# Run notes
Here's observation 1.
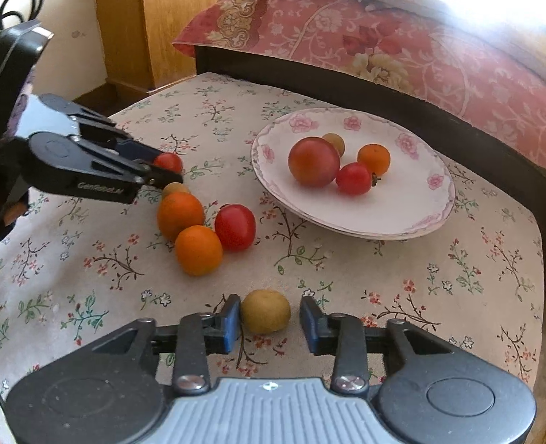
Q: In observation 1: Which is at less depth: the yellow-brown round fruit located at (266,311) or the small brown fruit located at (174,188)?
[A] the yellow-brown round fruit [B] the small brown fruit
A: A
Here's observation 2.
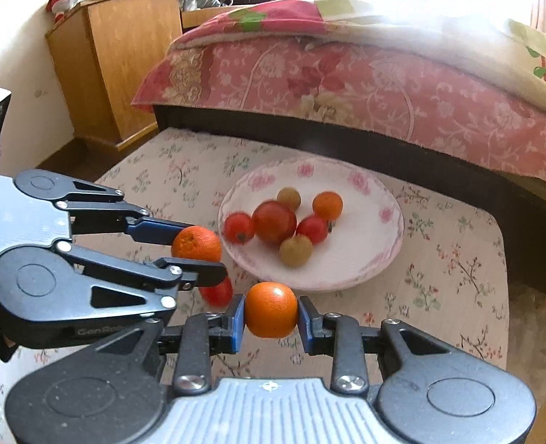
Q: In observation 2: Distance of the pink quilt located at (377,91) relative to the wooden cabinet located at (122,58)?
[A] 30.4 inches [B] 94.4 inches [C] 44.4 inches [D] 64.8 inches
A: A
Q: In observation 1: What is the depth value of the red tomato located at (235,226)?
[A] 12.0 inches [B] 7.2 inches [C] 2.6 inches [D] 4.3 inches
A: B
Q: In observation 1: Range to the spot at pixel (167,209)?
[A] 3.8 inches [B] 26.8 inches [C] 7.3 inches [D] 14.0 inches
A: C
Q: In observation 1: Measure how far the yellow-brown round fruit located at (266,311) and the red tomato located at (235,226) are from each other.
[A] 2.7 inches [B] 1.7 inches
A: A
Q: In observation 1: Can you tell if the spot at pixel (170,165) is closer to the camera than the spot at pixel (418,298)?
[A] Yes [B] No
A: B
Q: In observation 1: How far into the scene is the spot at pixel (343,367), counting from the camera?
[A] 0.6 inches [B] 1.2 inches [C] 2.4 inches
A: C
